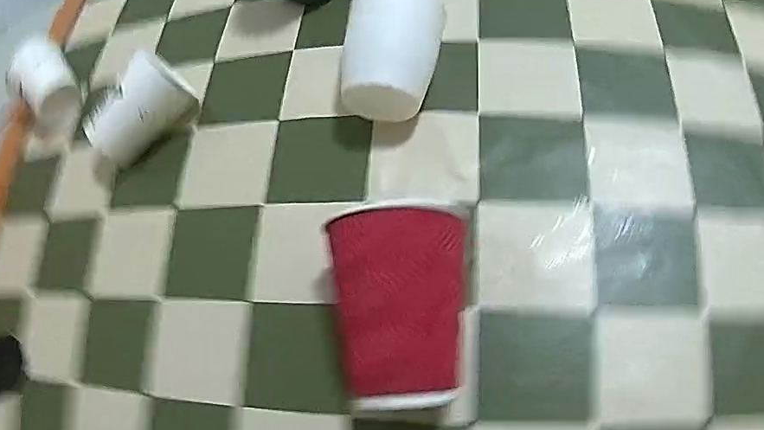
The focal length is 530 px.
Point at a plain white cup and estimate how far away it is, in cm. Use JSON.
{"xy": [394, 17], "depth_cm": 32.5}
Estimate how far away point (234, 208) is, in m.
0.354
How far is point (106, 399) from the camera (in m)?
0.332
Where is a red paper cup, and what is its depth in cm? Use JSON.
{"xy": [399, 255], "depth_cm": 27.8}
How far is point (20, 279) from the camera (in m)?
0.369
